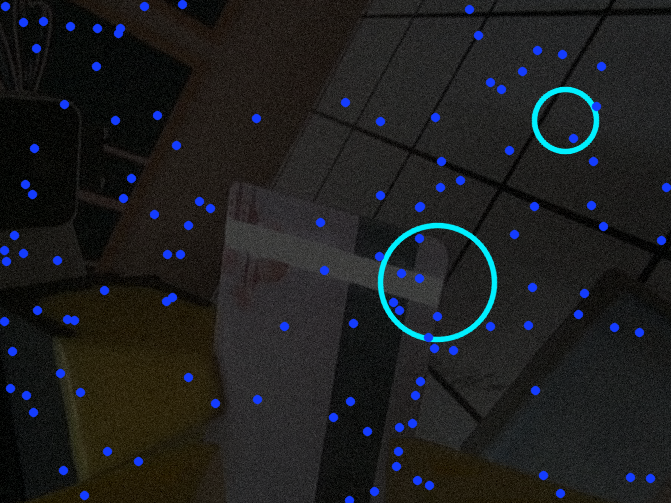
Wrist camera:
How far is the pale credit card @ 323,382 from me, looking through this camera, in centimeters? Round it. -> It's 11cm away.
